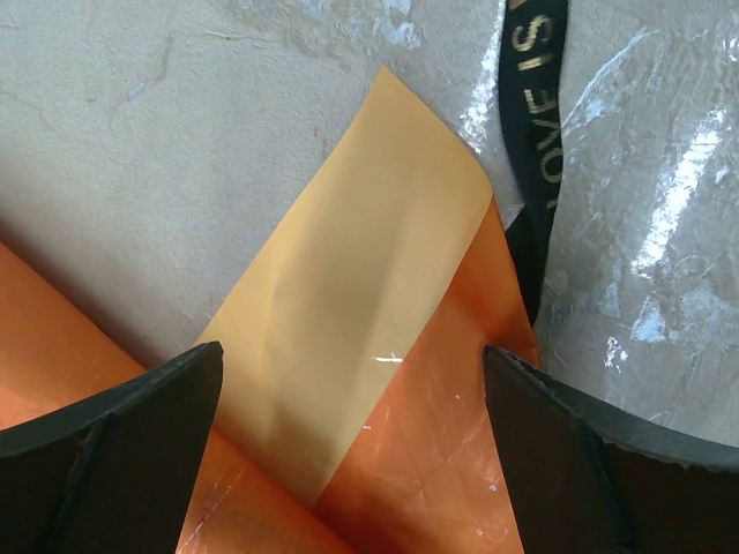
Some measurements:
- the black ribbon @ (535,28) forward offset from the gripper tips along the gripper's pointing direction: 5.8 centimeters
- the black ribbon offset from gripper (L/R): right: 5.4 centimeters
